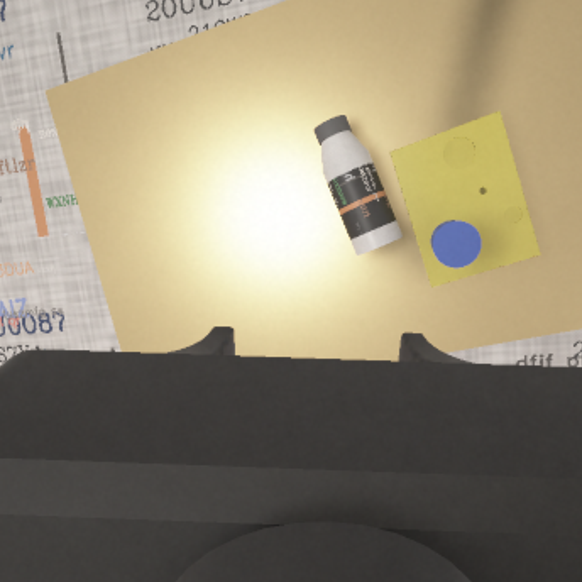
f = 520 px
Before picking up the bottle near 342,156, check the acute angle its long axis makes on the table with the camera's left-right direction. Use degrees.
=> 66
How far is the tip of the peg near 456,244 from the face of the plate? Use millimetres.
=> 63
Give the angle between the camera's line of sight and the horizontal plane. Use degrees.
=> 74
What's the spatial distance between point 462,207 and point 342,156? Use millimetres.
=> 110
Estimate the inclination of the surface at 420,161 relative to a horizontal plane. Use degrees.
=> 0
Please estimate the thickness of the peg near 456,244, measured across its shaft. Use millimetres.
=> 34
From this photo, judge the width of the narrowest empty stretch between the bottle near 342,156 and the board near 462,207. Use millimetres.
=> 10
